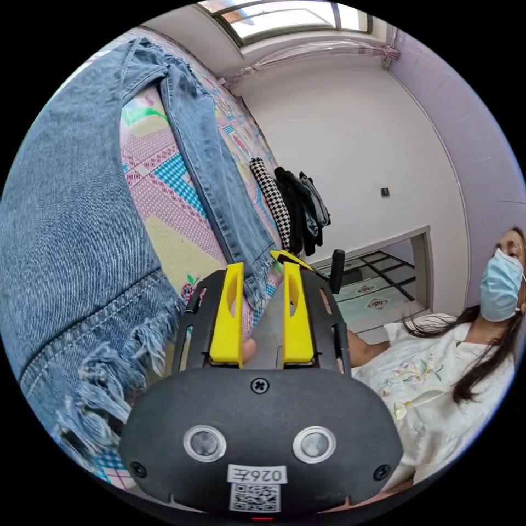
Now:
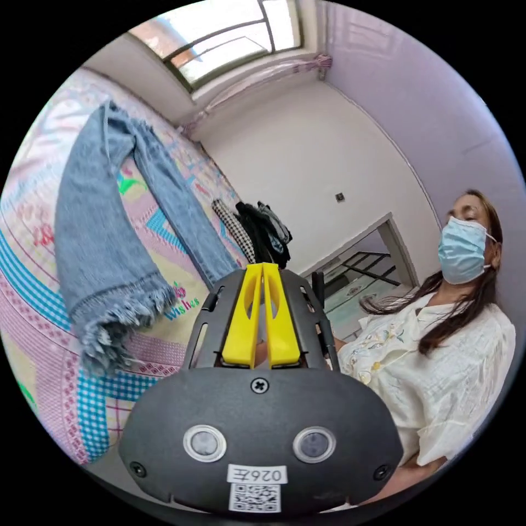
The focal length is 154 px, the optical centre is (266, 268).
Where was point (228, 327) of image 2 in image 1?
moved
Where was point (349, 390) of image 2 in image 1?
on the gripper
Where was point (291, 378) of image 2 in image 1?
on the gripper
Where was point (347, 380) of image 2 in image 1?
on the gripper
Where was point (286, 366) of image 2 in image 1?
on the gripper
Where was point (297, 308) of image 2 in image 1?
moved
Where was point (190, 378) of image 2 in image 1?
on the gripper
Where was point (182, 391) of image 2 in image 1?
on the gripper
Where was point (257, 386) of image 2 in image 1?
on the gripper
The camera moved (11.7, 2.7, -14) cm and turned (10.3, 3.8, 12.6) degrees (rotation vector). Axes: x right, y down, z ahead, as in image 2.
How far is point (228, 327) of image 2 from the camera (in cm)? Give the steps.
Match in image 1: it moved, so can't triangulate
Estimated depth ≈ 7.5 cm
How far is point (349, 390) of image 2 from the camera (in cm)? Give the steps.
Match in image 1: it moves with the camera, so can't triangulate
Estimated depth ≈ 4.2 cm
